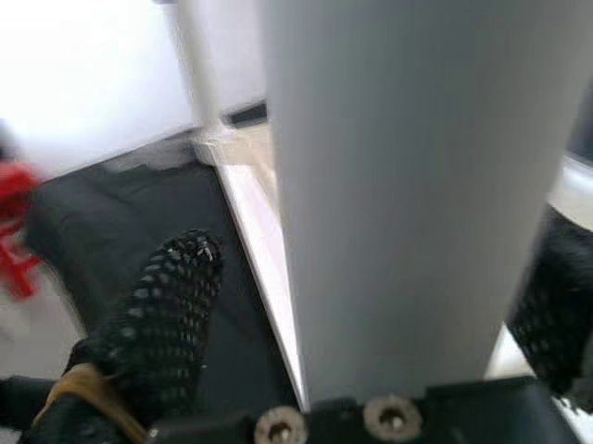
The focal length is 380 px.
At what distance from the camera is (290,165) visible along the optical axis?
0.064 metres

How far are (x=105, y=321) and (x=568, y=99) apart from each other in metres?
0.086

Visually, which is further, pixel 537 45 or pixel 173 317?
pixel 173 317

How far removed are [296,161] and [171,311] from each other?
0.042 m

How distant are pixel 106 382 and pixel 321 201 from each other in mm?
50

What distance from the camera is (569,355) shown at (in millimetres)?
65

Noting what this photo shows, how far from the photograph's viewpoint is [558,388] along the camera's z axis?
0.068 m

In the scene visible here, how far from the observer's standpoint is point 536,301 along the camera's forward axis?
0.069 metres

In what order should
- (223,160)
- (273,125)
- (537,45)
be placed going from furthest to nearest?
(223,160)
(273,125)
(537,45)

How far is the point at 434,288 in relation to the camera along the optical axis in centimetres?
6.5

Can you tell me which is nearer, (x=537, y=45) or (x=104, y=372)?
(x=537, y=45)

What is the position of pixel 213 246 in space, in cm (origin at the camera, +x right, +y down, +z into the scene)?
(-2.1, 0.8, 9.3)

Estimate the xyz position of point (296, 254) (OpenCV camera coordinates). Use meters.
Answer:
(0.000, 0.008, 0.074)

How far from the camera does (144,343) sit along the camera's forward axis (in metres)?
0.072

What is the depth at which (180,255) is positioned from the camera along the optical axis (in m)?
0.084

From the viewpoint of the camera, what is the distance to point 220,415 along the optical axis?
5.7 centimetres

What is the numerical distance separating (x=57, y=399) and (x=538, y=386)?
7.5 cm

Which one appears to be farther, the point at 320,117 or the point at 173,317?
the point at 173,317

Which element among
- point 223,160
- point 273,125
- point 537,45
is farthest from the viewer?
point 223,160

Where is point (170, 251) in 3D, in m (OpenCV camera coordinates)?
(-0.028, 0.008, 0.084)

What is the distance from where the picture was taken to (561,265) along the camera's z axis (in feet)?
0.216
